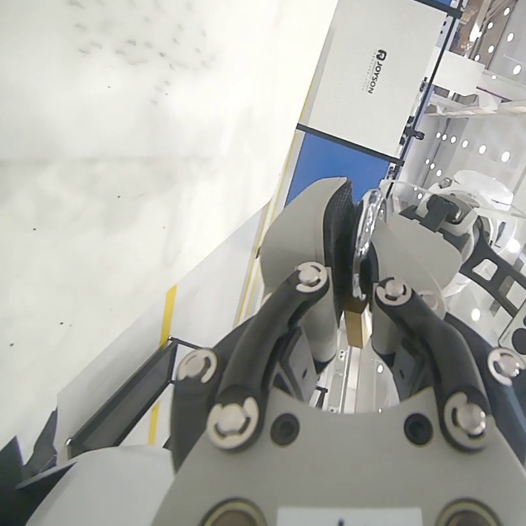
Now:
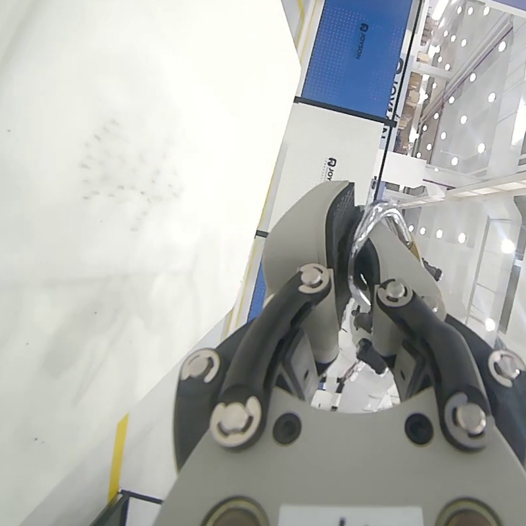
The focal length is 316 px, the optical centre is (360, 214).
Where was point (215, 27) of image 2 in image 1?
out of view
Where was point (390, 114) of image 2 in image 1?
[454, 3]
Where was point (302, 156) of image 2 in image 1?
[348, 45]
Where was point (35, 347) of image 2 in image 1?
[47, 233]
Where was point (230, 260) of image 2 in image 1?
[268, 151]
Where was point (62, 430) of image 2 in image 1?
[93, 312]
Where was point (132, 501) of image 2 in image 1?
[180, 347]
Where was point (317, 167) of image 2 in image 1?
[365, 59]
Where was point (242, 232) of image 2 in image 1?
[282, 122]
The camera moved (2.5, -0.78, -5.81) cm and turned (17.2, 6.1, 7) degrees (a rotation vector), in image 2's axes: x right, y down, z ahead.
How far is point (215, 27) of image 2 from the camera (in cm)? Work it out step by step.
In image 1: out of view, so can't triangulate
Depth ≈ 31.7 cm
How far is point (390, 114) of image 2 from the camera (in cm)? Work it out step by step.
In image 1: (454, 3)
Lens distortion: too large to triangulate
Depth ≈ 341.0 cm
